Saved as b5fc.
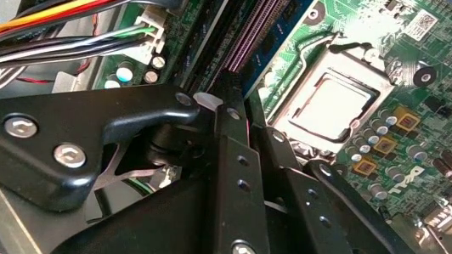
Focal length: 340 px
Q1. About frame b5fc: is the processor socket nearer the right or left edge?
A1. Right

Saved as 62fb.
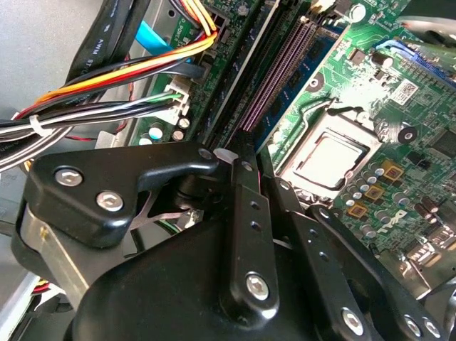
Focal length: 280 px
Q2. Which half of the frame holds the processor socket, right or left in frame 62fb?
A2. Right

